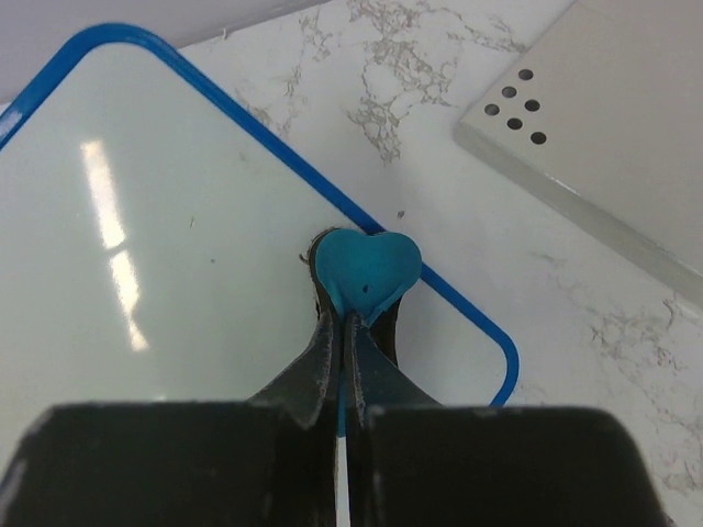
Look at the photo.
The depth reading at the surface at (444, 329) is 22.9cm.
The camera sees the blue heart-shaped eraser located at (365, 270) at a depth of 14.6cm.
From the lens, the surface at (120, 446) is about 3.3cm away.
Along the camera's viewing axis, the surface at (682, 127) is 21.5cm out.
